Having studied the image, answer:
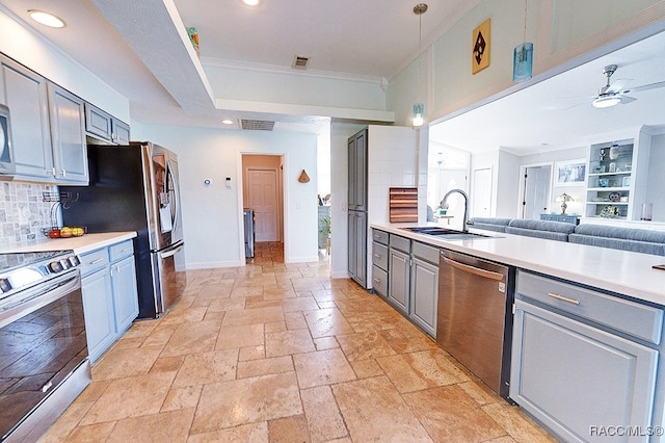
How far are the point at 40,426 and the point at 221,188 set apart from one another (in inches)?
152

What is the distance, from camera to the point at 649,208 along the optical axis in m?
5.24

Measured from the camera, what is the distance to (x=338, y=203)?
13.7ft

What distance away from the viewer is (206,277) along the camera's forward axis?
4.39m

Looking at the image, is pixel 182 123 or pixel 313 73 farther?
pixel 182 123

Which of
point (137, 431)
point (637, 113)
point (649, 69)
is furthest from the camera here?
point (637, 113)

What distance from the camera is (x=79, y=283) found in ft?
6.17

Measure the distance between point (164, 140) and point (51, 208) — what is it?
245 cm

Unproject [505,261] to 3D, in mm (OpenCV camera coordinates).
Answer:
(988, 228, 1619)

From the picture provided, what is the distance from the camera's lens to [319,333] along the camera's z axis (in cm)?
258

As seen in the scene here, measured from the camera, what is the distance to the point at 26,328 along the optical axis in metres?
1.43

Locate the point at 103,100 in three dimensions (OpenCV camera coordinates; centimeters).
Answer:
(-244, -129, 302)

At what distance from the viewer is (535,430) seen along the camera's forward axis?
1.50 metres

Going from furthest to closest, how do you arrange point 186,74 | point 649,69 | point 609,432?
1. point 649,69
2. point 186,74
3. point 609,432

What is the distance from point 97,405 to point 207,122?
12.5ft

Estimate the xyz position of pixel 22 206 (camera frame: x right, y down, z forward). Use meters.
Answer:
(-2.46, -0.12, 2.25)

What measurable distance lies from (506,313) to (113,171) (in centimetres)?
340

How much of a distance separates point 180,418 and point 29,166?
6.39 ft

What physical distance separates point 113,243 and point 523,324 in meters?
3.02

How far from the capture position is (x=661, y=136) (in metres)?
5.21

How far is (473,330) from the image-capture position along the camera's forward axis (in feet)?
6.18

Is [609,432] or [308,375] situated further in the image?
[308,375]

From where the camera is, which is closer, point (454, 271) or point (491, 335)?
point (491, 335)
